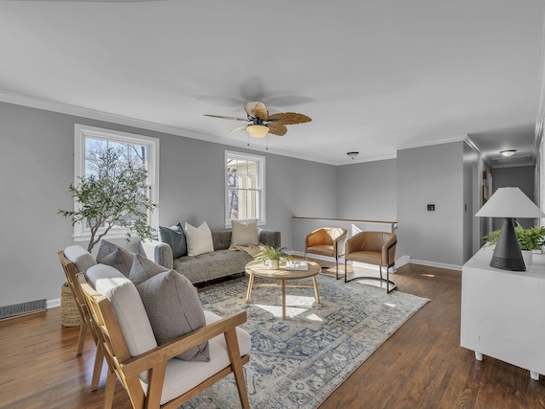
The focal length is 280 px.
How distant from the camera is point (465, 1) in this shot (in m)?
1.69

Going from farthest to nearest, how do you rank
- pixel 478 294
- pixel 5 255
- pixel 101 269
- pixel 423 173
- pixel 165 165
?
pixel 423 173 → pixel 165 165 → pixel 5 255 → pixel 478 294 → pixel 101 269

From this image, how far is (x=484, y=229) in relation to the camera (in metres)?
6.81

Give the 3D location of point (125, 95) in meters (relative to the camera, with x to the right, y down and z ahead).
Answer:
(-1.65, -1.23, 3.09)

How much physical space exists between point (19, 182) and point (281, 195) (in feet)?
14.8

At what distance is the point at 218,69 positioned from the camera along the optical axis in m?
2.51

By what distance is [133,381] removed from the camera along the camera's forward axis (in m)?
1.15

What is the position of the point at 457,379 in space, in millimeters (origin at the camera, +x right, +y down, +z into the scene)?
(1296, 1229, 1949)

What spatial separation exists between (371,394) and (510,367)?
3.92ft

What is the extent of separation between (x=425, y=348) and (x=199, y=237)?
3149 millimetres

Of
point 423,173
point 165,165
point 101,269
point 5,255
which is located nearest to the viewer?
point 101,269

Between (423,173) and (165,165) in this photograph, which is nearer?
(165,165)

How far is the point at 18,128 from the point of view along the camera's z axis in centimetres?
311

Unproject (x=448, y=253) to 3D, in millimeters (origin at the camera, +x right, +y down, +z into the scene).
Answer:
(3230, 893, 5093)

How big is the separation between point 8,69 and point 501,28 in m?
4.05

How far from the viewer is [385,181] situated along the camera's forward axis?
7399 mm

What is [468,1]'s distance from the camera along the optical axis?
1.69m

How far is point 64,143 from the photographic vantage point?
341 cm

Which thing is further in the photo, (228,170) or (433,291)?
(228,170)

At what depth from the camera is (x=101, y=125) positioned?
3724 mm

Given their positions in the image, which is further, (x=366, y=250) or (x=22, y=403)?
(x=366, y=250)

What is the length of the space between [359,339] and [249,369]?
105 centimetres

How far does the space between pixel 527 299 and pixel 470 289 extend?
32cm
